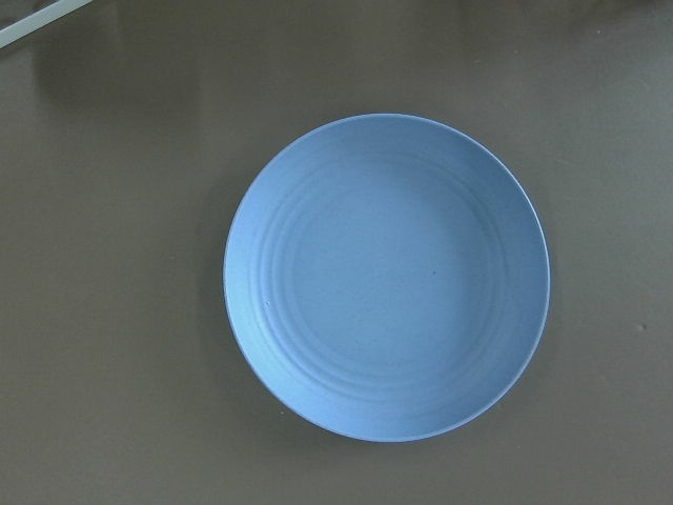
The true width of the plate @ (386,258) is 227 mm.
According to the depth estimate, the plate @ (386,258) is 362 mm from the camera.
